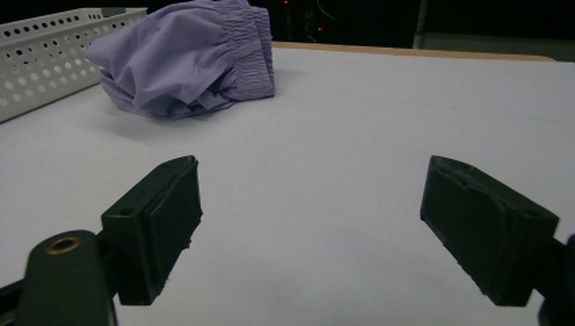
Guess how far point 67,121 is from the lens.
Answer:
That's 0.348 m.
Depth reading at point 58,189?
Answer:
Looks like 0.242 m.
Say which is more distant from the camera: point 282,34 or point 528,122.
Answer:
Point 282,34 is the more distant one.
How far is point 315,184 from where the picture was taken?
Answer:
Point 315,184 sits about 0.221 m away.
